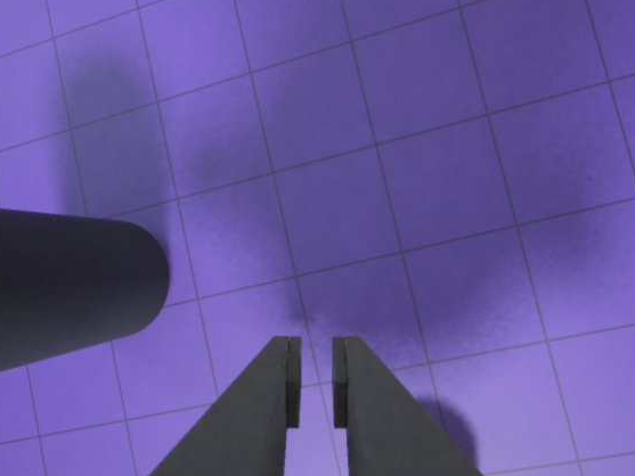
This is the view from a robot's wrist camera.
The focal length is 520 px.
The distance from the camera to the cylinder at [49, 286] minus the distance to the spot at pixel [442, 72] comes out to -0.030 m.
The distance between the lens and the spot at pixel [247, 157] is 0.129 m.
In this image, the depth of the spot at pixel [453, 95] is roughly 0.119 m.
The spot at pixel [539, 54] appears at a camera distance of 0.116 m.
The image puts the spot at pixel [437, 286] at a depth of 0.119 m.
